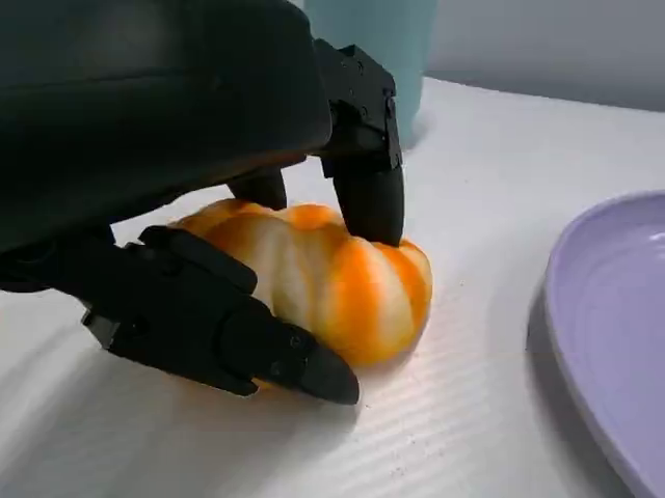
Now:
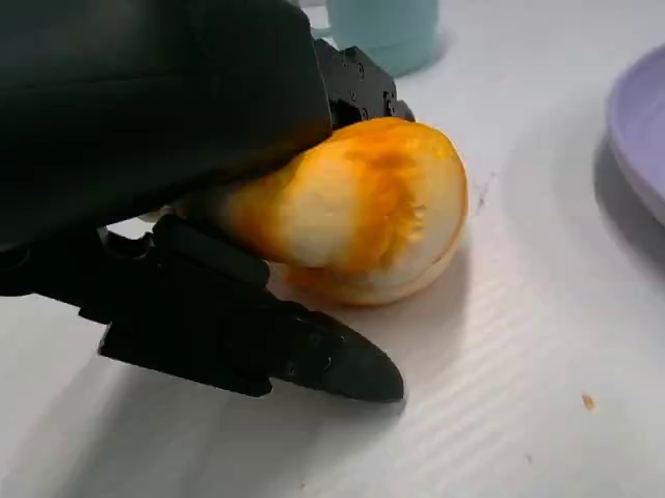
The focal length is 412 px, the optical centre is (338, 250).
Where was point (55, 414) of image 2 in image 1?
out of view
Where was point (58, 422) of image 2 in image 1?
out of view
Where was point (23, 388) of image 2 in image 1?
out of view
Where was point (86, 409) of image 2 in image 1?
out of view
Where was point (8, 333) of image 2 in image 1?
out of view
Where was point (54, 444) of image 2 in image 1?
out of view
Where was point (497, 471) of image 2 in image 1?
out of view
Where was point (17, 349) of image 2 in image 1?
out of view
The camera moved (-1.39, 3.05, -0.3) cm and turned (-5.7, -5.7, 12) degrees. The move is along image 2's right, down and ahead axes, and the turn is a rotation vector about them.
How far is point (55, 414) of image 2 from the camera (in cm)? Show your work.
Same point in image 1: out of view, so can't triangulate
Estimated depth ≈ 15.3 cm
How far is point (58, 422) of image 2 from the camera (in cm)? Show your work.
Same point in image 1: out of view, so can't triangulate
Estimated depth ≈ 15.0 cm
